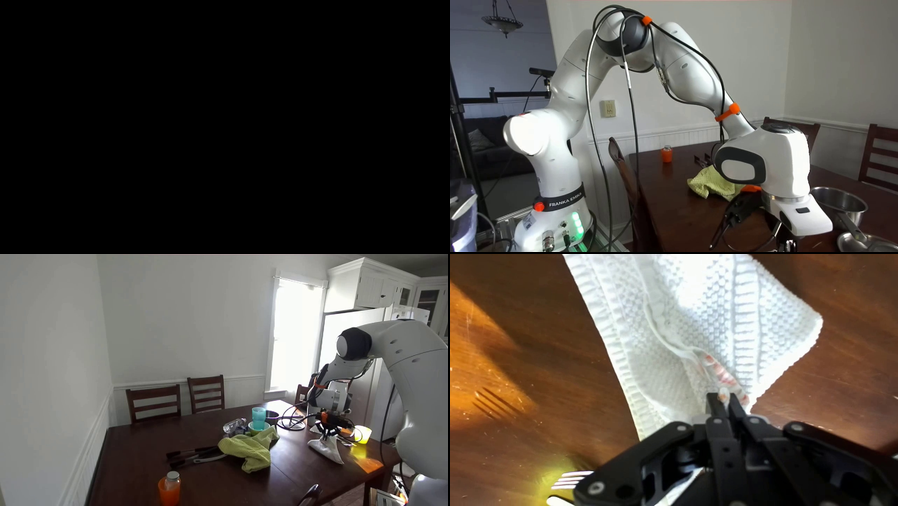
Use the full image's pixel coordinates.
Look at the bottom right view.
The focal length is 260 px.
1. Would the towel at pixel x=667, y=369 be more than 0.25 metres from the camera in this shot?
No
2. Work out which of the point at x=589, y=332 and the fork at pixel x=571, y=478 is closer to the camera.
That's the point at x=589, y=332.
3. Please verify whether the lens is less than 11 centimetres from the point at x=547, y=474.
No
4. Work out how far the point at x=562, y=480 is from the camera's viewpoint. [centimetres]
23.7 centimetres from the camera.
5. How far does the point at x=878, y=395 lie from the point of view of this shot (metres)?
About 0.233 metres from the camera.
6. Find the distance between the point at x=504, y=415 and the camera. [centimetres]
About 20.6 centimetres from the camera.
